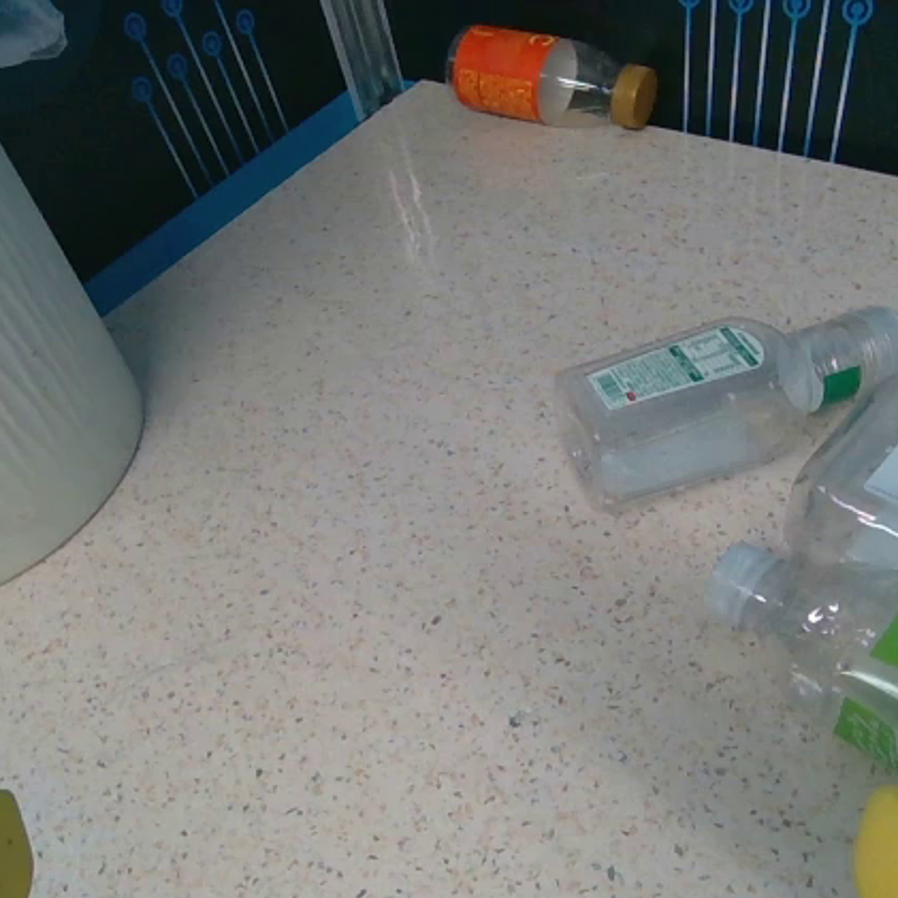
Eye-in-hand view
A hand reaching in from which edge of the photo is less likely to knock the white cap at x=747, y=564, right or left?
Left.
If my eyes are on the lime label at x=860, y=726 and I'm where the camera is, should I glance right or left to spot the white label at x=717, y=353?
Left.
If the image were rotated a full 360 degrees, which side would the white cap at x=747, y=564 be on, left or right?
Right.
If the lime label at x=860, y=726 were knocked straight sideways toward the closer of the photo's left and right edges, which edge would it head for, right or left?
Right.
